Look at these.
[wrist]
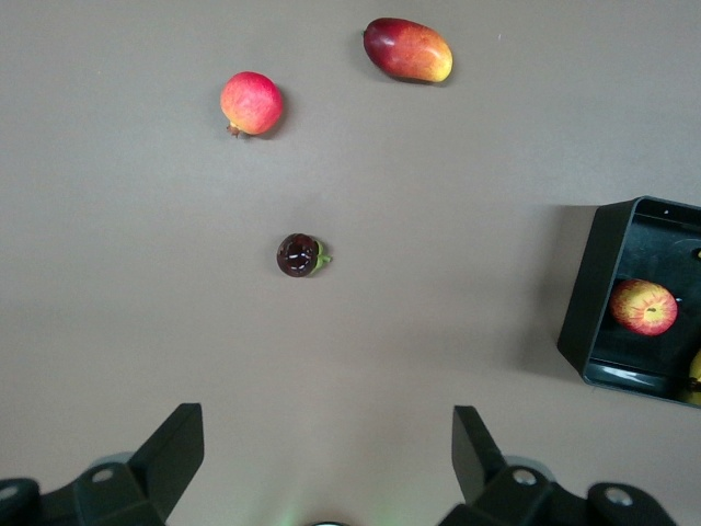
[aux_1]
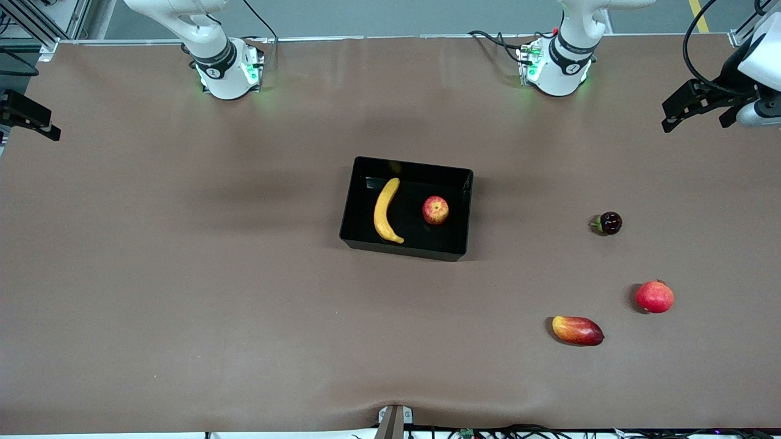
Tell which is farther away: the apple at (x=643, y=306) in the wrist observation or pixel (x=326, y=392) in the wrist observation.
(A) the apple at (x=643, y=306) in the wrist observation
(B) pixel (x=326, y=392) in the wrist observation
B
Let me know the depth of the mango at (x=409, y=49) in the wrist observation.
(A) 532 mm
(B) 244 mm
A
